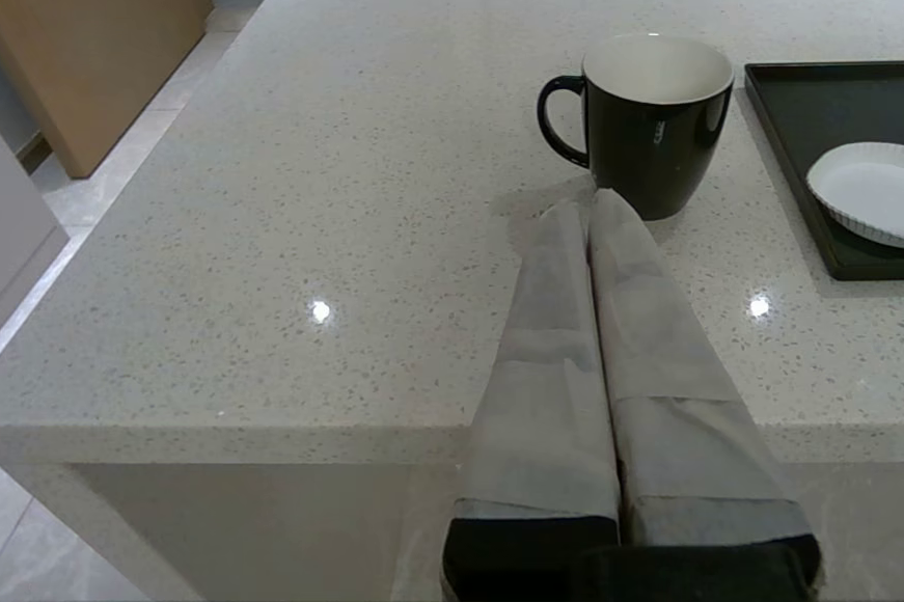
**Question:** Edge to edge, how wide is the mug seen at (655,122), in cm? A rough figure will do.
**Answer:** 10 cm

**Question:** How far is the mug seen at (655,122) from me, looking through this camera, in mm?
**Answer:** 382 mm

